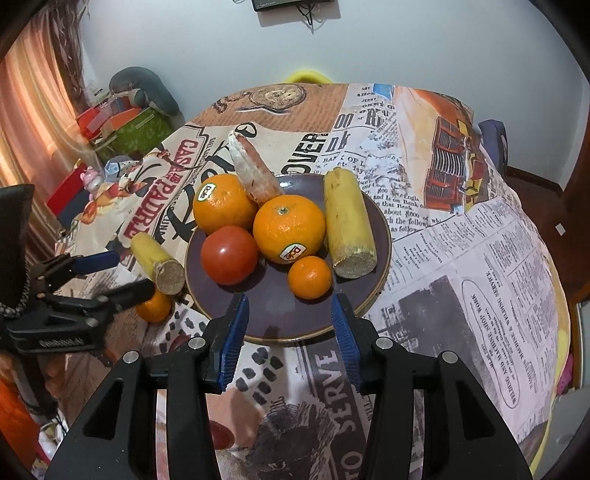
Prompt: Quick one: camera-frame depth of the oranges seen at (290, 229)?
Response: ~174 mm

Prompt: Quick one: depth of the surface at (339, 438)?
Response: ~111 mm

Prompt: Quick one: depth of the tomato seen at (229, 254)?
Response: ~172 mm

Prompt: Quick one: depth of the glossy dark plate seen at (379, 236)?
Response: ~190 mm

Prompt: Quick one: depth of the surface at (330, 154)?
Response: ~310 mm

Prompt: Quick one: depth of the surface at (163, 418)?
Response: ~123 mm

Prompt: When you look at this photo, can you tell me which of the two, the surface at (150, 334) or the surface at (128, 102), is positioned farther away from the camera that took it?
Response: the surface at (128, 102)

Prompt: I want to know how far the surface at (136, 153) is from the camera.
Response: ~1102 mm

